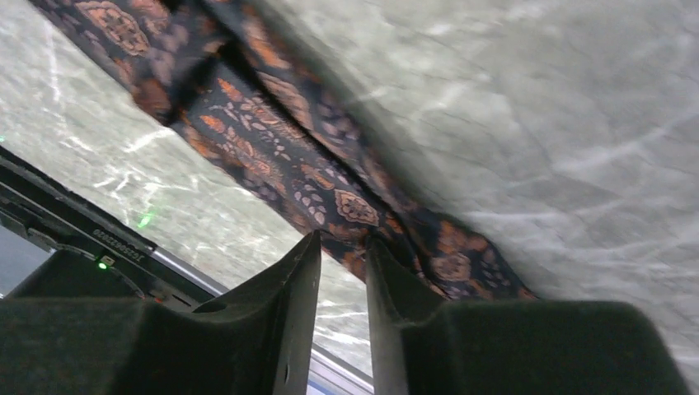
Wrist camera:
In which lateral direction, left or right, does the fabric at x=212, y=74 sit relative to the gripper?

left

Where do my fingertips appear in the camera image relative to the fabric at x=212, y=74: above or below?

below

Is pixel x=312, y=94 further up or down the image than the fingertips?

up

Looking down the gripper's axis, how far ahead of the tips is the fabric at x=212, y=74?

around 1.1 centimetres

